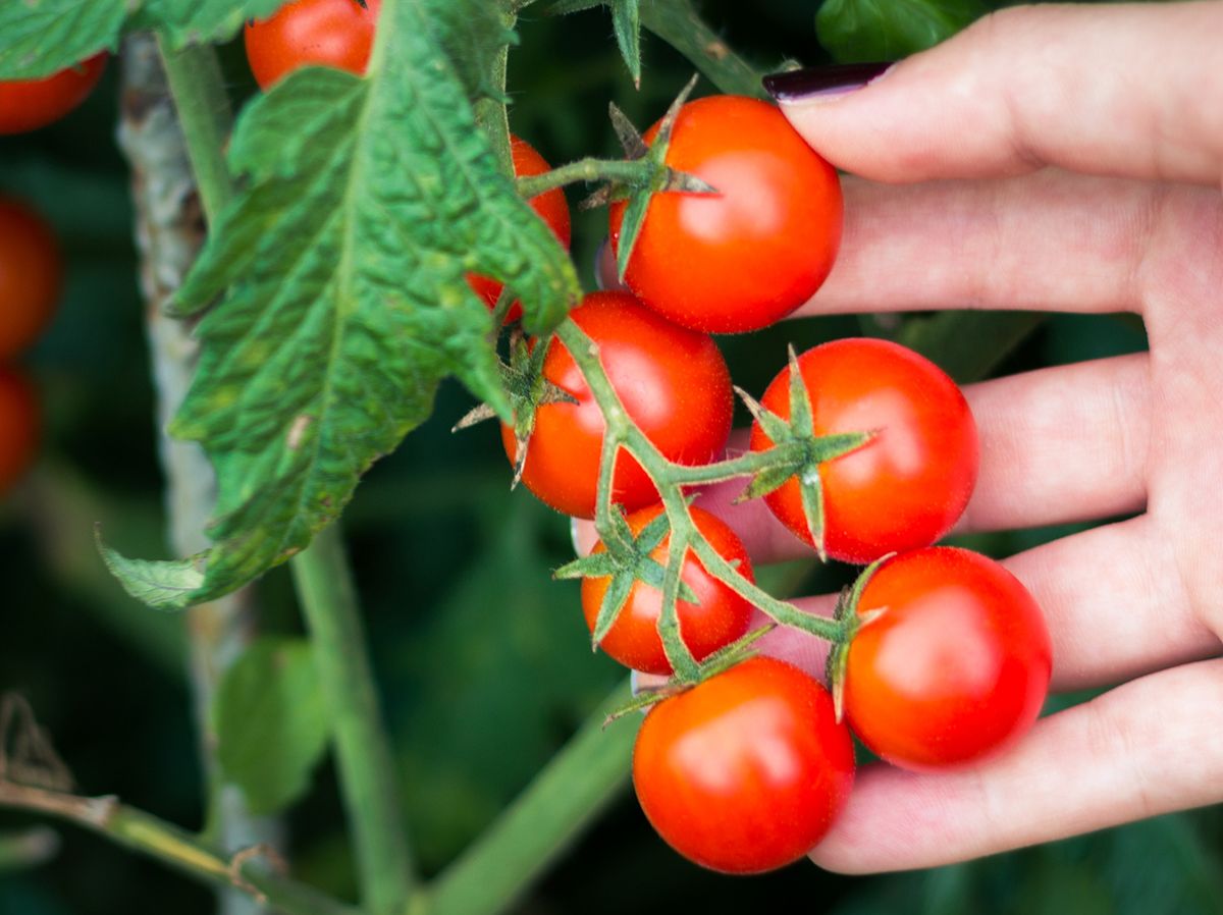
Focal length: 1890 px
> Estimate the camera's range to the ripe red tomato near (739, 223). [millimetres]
212
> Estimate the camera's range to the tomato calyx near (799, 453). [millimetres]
217
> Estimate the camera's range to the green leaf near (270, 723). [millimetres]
264
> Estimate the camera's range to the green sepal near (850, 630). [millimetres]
218
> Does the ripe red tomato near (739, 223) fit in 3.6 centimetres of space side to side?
yes
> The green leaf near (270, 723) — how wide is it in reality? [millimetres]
16
